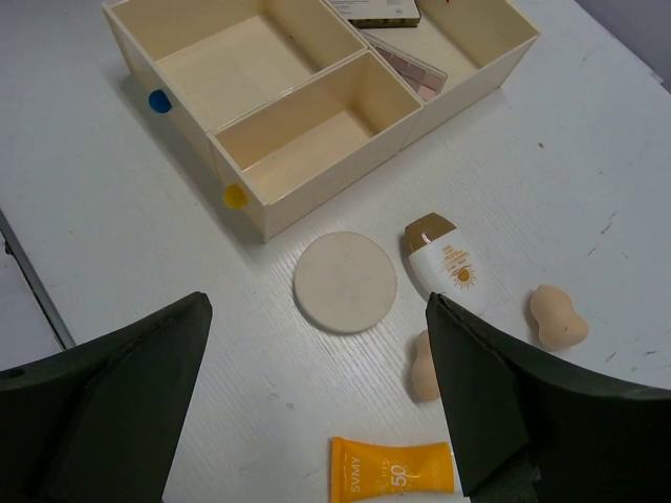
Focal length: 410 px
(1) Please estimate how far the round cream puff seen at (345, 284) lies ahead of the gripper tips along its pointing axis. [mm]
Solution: 121 mm
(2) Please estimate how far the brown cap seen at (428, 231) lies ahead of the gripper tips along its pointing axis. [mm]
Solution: 167 mm
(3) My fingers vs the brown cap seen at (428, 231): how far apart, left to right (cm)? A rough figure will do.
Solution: right: 9 cm
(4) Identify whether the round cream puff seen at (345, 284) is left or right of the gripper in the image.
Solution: right
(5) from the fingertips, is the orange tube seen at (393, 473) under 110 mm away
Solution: nope
